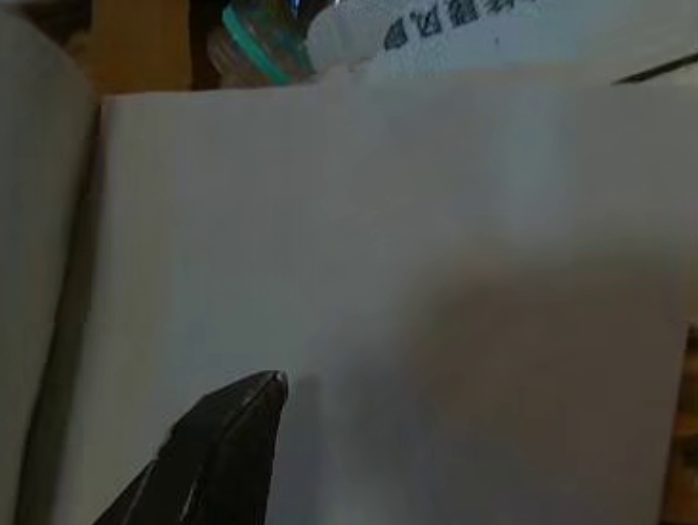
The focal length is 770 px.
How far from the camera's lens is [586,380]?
0.353 feet

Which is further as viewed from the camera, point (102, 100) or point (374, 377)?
point (102, 100)

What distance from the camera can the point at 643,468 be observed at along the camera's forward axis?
0.333 ft

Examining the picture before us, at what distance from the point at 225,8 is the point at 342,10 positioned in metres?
0.040

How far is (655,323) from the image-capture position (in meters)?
0.107

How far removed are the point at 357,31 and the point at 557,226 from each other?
0.068 m

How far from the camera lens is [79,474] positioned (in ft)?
0.437

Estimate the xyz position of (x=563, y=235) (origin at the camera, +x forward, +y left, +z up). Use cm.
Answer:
(11.4, -3.2, 0.4)

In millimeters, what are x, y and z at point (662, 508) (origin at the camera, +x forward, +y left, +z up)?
(105, -44, -35)

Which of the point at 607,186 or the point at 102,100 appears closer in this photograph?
the point at 607,186

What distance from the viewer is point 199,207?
0.147 metres

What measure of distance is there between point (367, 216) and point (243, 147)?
3.3 cm

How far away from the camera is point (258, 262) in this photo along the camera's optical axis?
13.7 centimetres

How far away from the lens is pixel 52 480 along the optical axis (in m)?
0.134

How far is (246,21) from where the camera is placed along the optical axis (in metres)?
0.178

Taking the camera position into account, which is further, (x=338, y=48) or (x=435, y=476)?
(x=338, y=48)

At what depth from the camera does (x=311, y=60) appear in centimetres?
16.6

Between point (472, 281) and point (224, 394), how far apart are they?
4.2cm

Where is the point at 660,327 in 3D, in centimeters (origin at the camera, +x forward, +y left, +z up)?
(10.6, -4.5, -0.9)

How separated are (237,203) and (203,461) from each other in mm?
68
